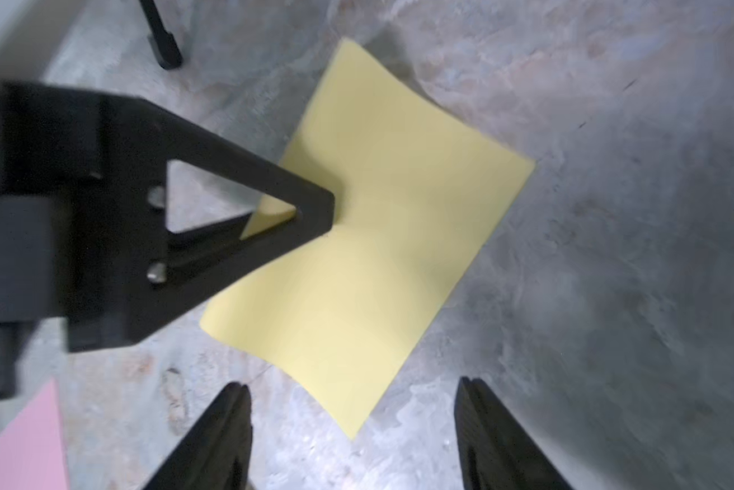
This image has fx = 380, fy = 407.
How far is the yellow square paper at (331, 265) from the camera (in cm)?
15.2
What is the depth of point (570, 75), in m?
0.126
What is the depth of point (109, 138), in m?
0.095
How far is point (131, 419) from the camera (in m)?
0.203
